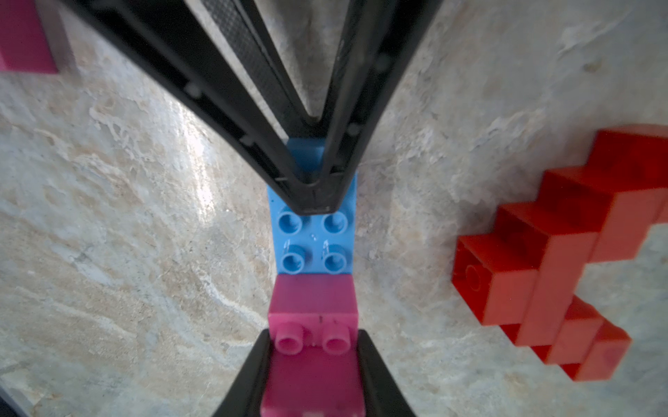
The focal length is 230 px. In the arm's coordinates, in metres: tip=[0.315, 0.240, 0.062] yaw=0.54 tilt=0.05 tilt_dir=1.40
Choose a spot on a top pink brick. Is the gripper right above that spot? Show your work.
Top pink brick: pixel (312, 382)
Going straight down, the gripper lands at: (318, 261)
Gap right in the picture ≈ -0.003 m
Gap up in the picture ≈ 0.005 m (measured in the arm's xy plane; from this camera angle, the point appears below the landing spot)
Picture right, in the arm's axes = (cos(yaw), sin(yaw)) = (cos(0.54), sin(0.54)) = (0.858, 0.514)
Picture up, in the arm's axes = (-sin(yaw), cos(yaw)) = (-0.514, 0.858)
Move = gap right × picture right + gap up × picture up = -0.003 × (0.858, 0.514) + 0.005 × (-0.514, 0.858) = (-0.005, 0.003) m
Target = tip + move = (0.315, 0.240) + (-0.005, 0.003) = (0.310, 0.243) m
Distance to move = √((-0.005)² + 0.003²) = 0.006 m
Lined up (within 0.02 m)? 0.006 < 0.02, so yes
